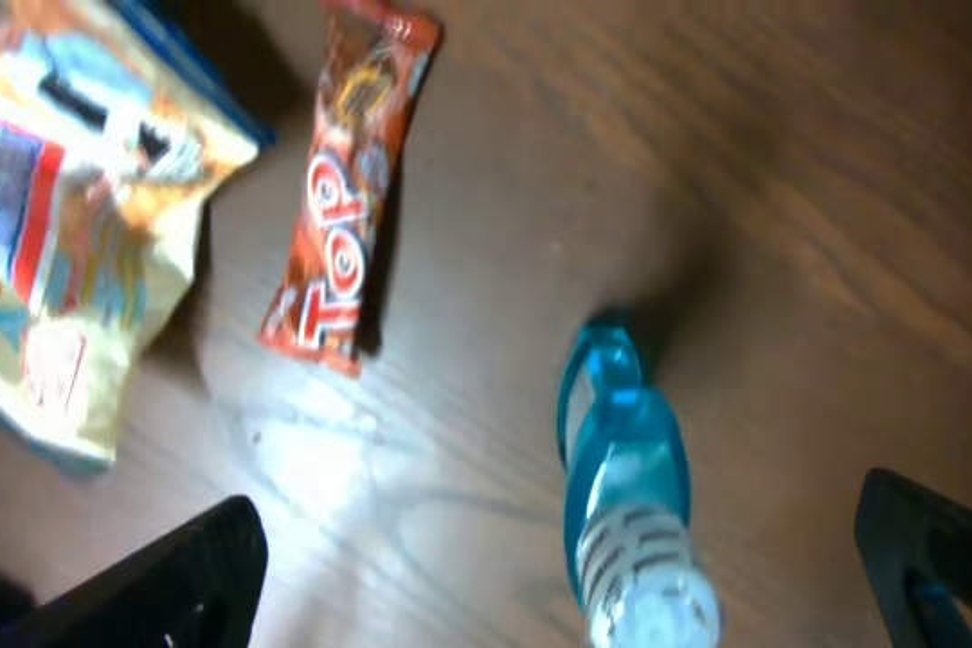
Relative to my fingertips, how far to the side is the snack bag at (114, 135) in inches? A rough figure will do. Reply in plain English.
The TCP must translate sideways to align with the snack bag at (114, 135), by 7 inches to the left.
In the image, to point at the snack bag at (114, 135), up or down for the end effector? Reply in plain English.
In the wrist camera image, pointing straight at the snack bag at (114, 135) requires the gripper to move up.
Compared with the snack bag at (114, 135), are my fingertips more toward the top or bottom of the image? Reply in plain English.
The fingertips are nearer the bottom of the image than the snack bag at (114, 135).
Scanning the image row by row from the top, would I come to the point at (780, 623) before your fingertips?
No.
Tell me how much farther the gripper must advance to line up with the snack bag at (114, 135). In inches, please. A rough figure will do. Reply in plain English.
Ignoring sideways offset, the snack bag at (114, 135) is ahead of the fingertips along the gripper's axis by 7 inches.
